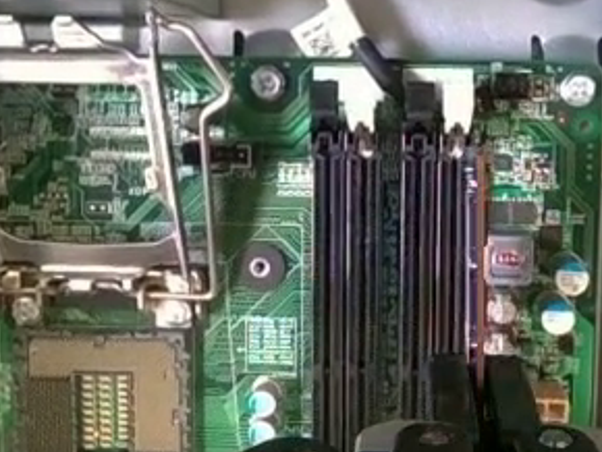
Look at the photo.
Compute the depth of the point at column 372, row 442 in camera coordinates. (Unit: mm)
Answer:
~129 mm.
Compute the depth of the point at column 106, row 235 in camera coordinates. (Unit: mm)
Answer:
~202 mm.
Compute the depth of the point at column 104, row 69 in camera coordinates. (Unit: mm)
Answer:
~172 mm.
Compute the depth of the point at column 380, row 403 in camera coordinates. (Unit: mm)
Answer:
~196 mm.
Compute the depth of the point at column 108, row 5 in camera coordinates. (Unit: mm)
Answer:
~153 mm.
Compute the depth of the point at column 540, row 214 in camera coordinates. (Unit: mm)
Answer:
~188 mm.
